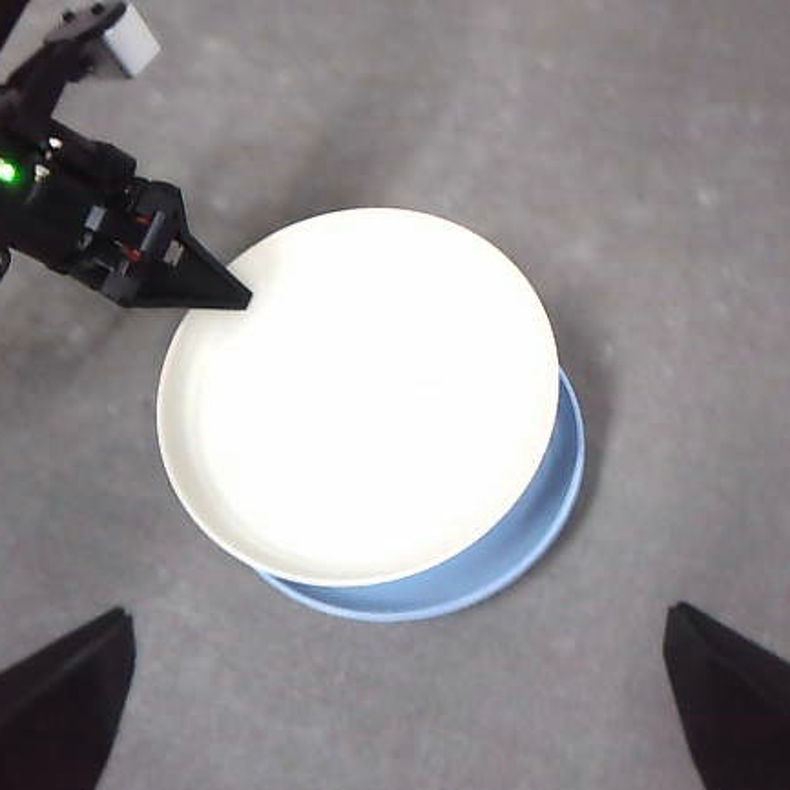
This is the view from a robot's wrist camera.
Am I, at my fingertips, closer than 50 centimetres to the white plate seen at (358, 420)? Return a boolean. True
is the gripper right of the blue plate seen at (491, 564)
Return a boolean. False
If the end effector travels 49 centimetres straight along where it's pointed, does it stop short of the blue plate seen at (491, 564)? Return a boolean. False
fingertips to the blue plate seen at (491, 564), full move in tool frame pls 4.6 centimetres right / 13.6 centimetres down / 25.4 centimetres forward
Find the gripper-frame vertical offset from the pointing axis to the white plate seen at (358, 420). 7.8 centimetres down
